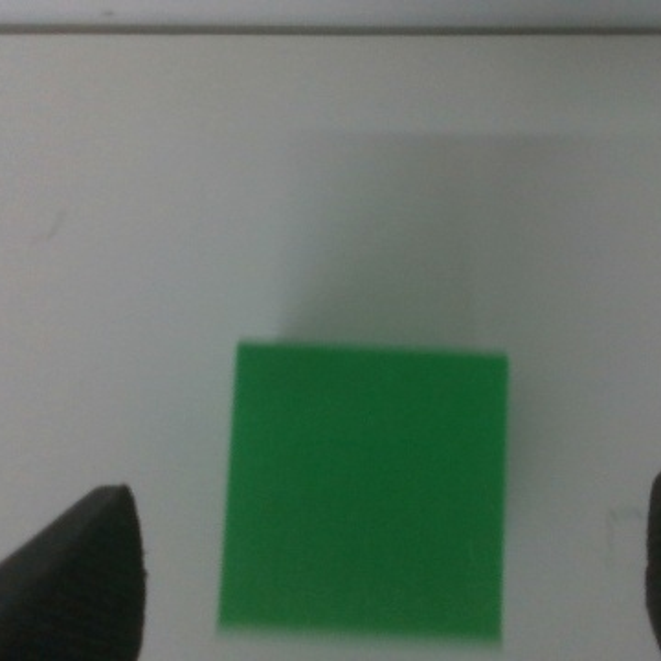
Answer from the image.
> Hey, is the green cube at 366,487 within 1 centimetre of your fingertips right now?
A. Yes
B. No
B
